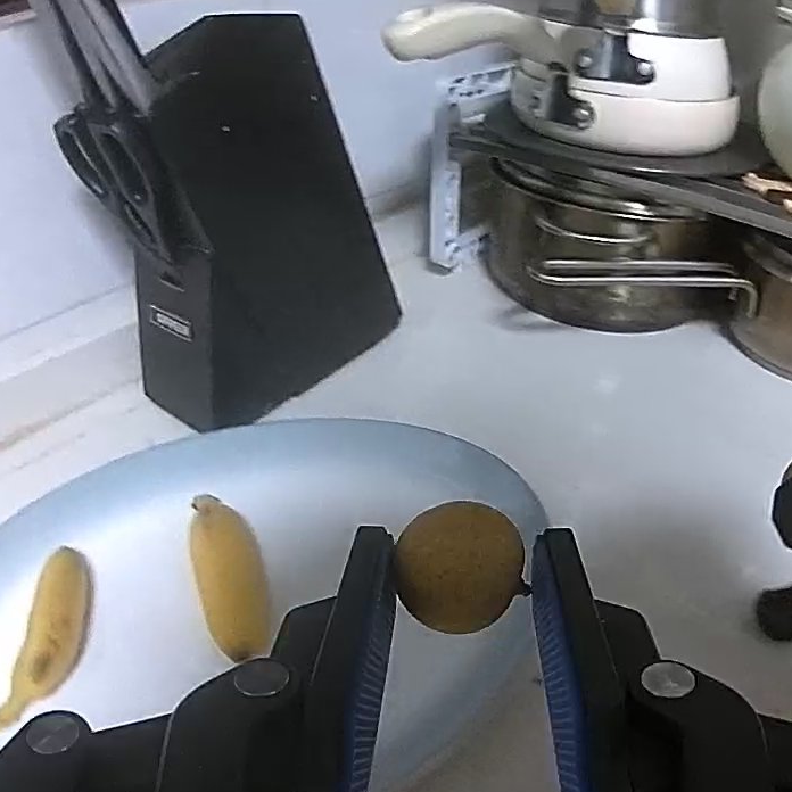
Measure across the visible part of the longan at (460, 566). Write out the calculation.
Physical size ≈ 2.3 cm
Edge pixels: (460, 501), (460, 635)
Apparent size = 635 − 501 = 134 px
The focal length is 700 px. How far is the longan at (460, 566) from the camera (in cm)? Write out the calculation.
Distance from the camera = focal length × physical size / apparent size = 700 × 2.3 / 134 = 12.0 cm
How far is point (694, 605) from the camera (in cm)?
31.0
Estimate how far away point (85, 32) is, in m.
0.248
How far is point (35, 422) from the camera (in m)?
0.396
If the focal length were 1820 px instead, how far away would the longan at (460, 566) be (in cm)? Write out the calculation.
Distance from the camera = focal length × physical size / apparent size = 1820 × 2.3 / 134 = 31.2 cm
